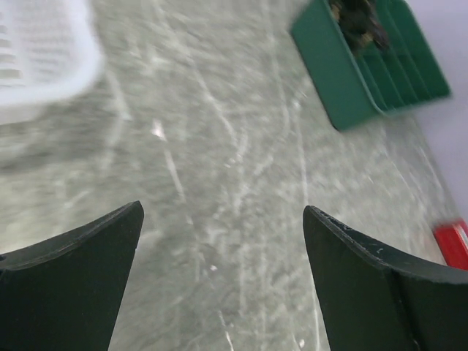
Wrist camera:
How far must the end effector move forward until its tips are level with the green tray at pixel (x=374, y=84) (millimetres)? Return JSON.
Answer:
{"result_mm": 330}
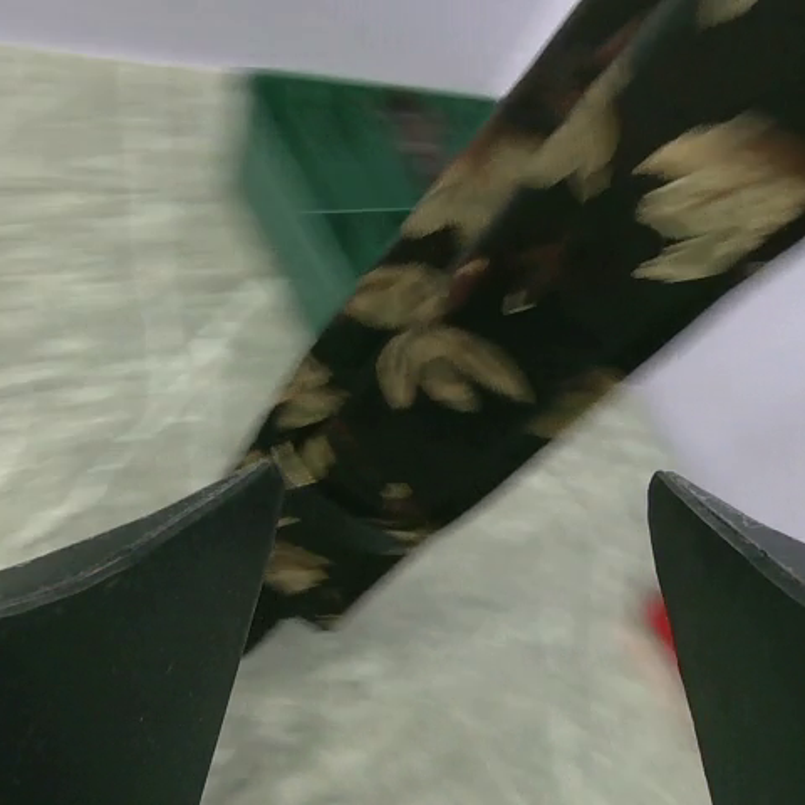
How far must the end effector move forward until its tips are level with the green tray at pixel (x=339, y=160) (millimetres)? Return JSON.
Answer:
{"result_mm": 372}
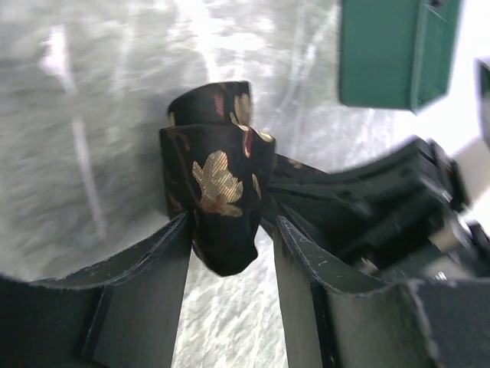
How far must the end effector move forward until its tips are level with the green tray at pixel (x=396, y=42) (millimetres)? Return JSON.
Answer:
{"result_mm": 217}
